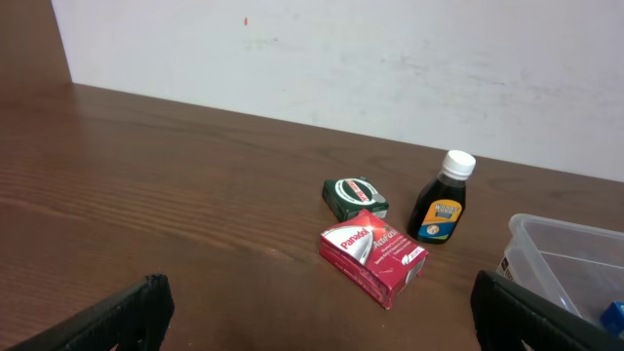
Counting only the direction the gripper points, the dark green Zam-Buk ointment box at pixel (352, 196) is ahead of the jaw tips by 26.7 centimetres.
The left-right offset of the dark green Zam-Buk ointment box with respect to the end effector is 4.6 centimetres right.
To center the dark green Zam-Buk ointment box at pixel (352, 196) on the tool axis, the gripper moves 4.6 centimetres right and 12.1 centimetres down.
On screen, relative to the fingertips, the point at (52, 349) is lower.
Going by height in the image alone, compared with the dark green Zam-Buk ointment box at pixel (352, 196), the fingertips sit lower.
